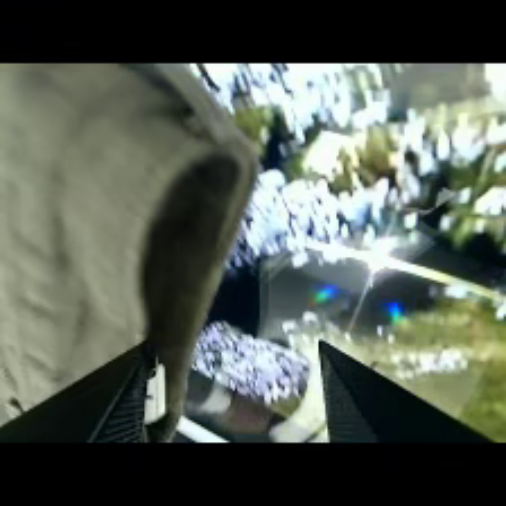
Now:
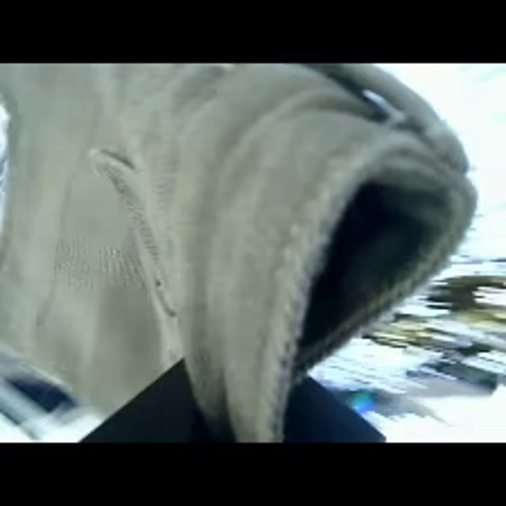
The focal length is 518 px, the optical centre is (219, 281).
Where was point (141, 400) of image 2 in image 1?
on the gripper
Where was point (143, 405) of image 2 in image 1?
on the gripper
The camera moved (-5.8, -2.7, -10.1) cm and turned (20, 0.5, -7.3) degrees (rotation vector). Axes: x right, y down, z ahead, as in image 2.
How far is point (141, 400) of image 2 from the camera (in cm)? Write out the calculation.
In image 1: it moves with the camera, so can't triangulate
Depth ≈ 12.3 cm
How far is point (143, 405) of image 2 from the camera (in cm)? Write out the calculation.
In image 1: it moves with the camera, so can't triangulate
Depth ≈ 12.1 cm
